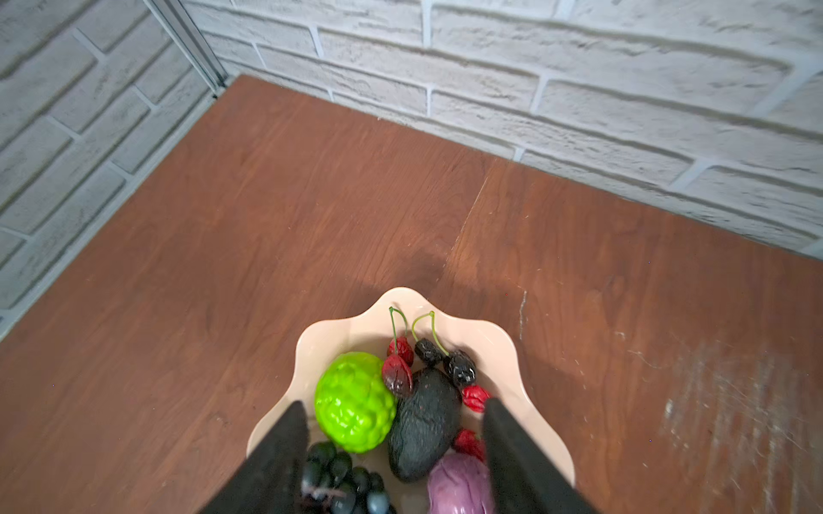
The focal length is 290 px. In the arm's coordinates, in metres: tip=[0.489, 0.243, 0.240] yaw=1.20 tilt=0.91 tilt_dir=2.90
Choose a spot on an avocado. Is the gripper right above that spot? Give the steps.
Avocado: at (423, 427)
Going straight down, the gripper lands at: (424, 399)
Gap right in the picture ≈ -0.002 m
Gap up in the picture ≈ -0.019 m
Picture right, in the arm's axes = (cos(yaw), sin(yaw)) = (cos(1.20), sin(1.20)) = (0.362, 0.932)
Picture up, in the arm's axes = (-sin(yaw), cos(yaw)) = (-0.932, 0.362)
Move = gap right × picture right + gap up × picture up = -0.002 × (0.362, 0.932) + (-0.019) × (-0.932, 0.362) = (0.017, -0.009) m
Target = tip + move = (0.489, 0.243) + (0.017, -0.009) = (0.506, 0.234) m
Distance to move = √(0.017² + (-0.009)²) = 0.019 m
Lined up (within 0.02 m)? 0.019 < 0.02, so yes
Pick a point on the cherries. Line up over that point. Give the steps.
Cherries: at (461, 367)
Going straight down, the gripper lands at: (424, 399)
Gap right in the picture ≈ 0.033 m
Gap up in the picture ≈ 0.025 m
Picture right, in the arm's axes = (cos(yaw), sin(yaw)) = (cos(1.20), sin(1.20)) = (0.362, 0.932)
Picture up, in the arm's axes = (-sin(yaw), cos(yaw)) = (-0.932, 0.362)
Move = gap right × picture right + gap up × picture up = 0.033 × (0.362, 0.932) + 0.025 × (-0.932, 0.362) = (-0.011, 0.040) m
Target = tip + move = (0.489, 0.243) + (-0.011, 0.040) = (0.478, 0.283) m
Distance to move = √((-0.011)² + 0.040²) = 0.041 m
Already lined up (within 0.02 m)? 0.041 ≥ 0.02, so no
